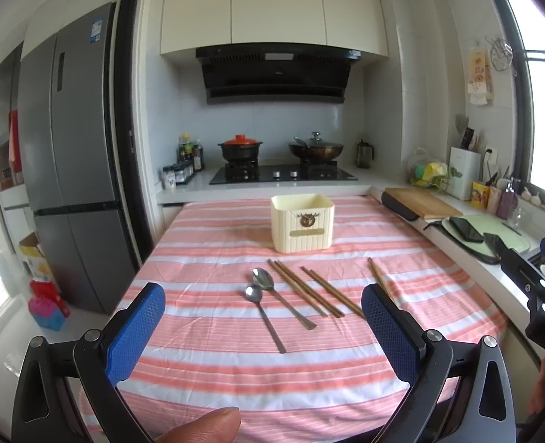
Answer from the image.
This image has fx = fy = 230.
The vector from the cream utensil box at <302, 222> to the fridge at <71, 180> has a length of 116.1 centimetres.
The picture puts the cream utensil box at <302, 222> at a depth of 59.9 centimetres.
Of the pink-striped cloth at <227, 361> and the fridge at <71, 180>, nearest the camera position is the pink-striped cloth.
